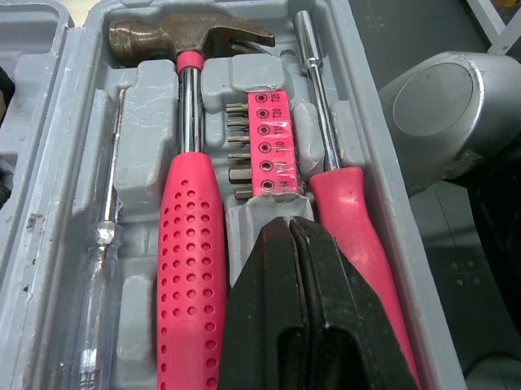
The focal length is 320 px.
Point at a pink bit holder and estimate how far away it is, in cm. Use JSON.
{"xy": [265, 137], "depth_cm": 11.6}
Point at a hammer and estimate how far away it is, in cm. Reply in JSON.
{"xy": [190, 204], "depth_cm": 10.5}
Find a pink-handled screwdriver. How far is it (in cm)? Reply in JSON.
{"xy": [346, 196], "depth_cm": 10.4}
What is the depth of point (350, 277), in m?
0.07
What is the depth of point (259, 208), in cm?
10.4
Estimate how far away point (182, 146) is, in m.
0.12
